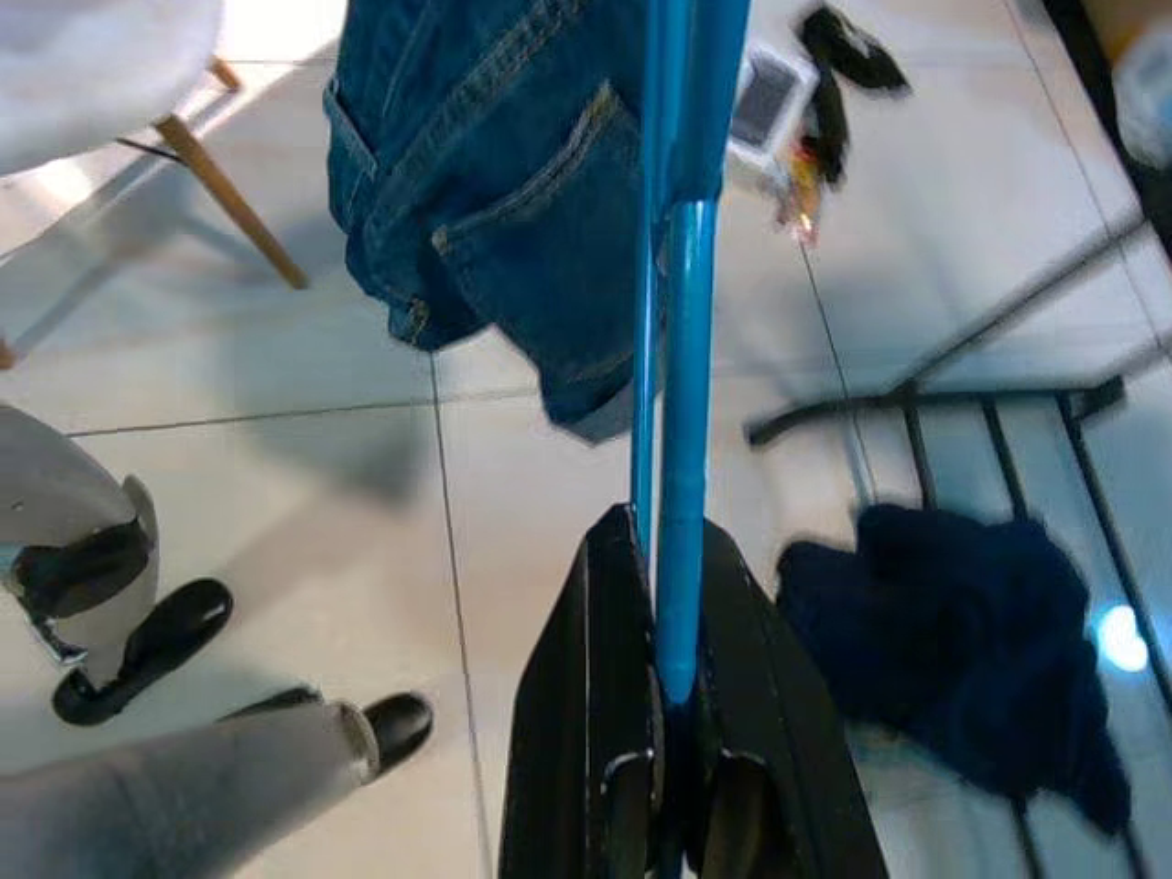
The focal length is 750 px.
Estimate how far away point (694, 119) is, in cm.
6.1
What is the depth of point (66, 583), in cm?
49.0
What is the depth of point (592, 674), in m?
0.070
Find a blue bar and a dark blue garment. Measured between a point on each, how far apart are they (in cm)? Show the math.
Blue bar: at (693, 218), depth: about 6.3 cm
Dark blue garment: at (486, 118), depth: about 29.8 cm
Difference across the image: about 11.7 cm
Depth difference = 29.8 - 6.3 = 23.5 cm
Straight-line distance = sqrt(difference across the image^2 + depth difference^2) = sqrt(11.7^2 + 23.5^2) = 26.3 cm
